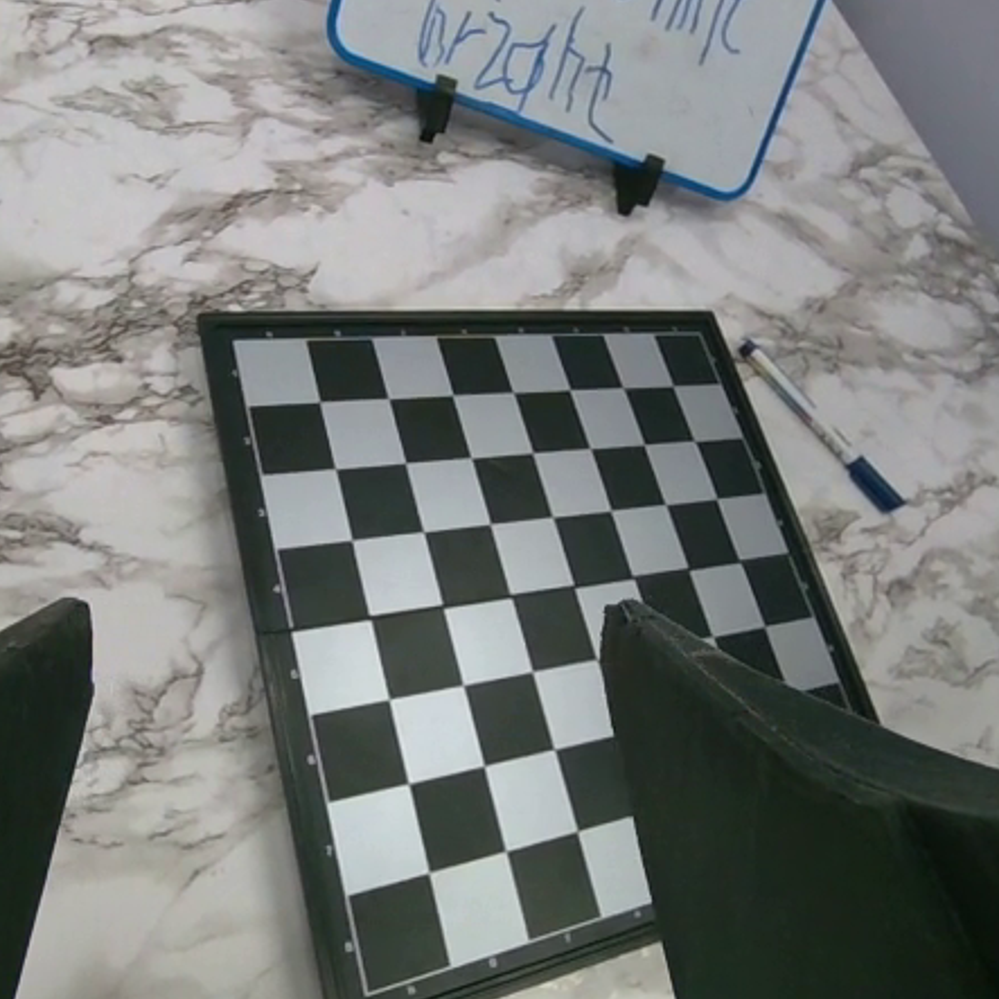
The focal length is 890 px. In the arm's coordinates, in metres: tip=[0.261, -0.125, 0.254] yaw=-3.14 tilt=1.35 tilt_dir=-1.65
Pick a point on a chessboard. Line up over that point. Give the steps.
Chessboard: at (454, 485)
Where the gripper would land: (175, 810)
Error right in the image ≈ 0.114 m
Error up in the image ≈ 0.152 m
Image right, in the arm's axes = (cos(yaw), sin(yaw)) = (cos(-3.14), sin(-3.14)) = (-1.000, -0.002)
Image up, in the arm's axes = (-sin(yaw), cos(yaw)) = (0.002, -1.000)
Move = error right × image right + error up × image up = 0.114 × (-1.000, -0.002) + 0.152 × (0.002, -1.000) = (-0.114, -0.152) m
New position = tip + move = (0.261, -0.125) + (-0.114, -0.152) = (0.147, -0.277) m
Length of the move = √((-0.114)² + (-0.152)²) = 0.190 m
Lined up already (within 0.02 m)? 0.190 ≥ 0.02, so no
